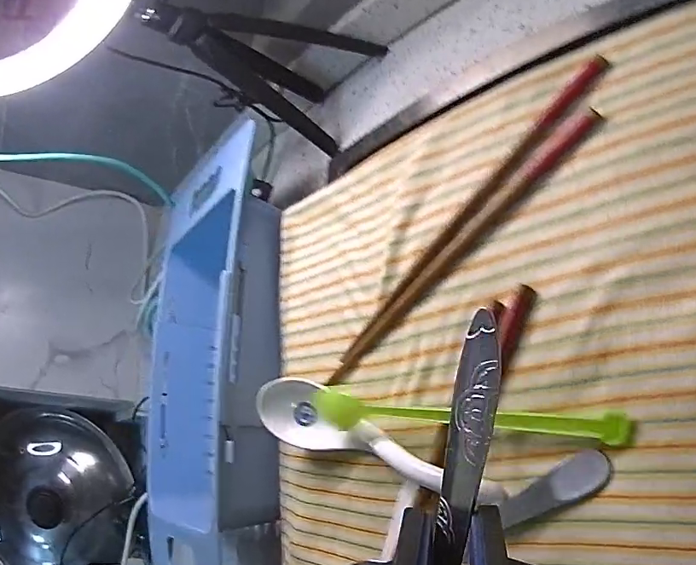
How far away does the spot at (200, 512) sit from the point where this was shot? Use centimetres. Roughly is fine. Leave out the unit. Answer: 42
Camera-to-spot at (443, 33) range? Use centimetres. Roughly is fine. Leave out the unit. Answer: 39
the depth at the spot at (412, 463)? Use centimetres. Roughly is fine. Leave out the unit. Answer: 23
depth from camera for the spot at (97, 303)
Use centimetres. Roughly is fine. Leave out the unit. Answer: 69
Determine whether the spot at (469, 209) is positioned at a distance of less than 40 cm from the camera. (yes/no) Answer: yes
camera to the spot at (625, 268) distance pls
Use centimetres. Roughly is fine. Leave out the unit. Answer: 18
